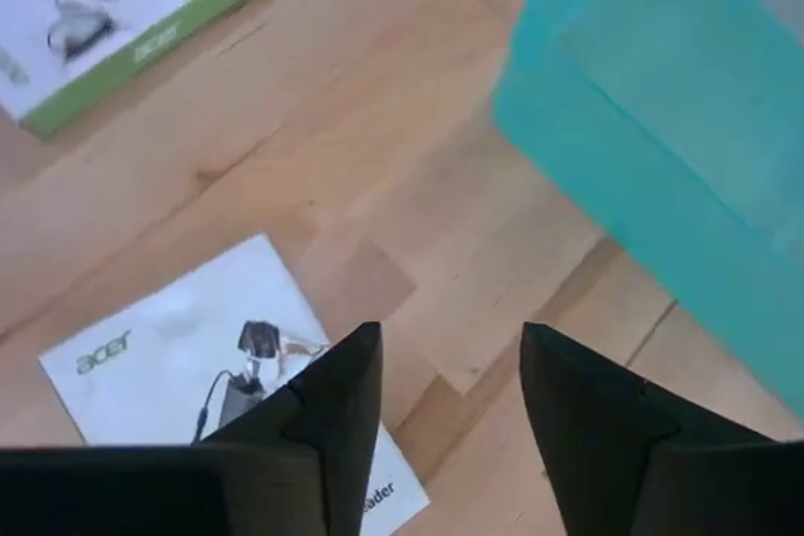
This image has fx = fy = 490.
Input: After flipping this image so left swaps with right, is the bin at pixel column 728, row 164 on the left or right?
Output: left
Input: If a curtain were drawn across the photo starting from the right edge, would the packet at pixel column 195, row 365 be hidden before the centre is?
Output: no
Input: The packet at pixel column 195, row 365 would fall on which page of a book spread, left or right, if the image is printed mirrored?
Output: right
Input: Would the bin at pixel column 728, row 164 get closer to the centre if the camera's view shifted left?
Output: no
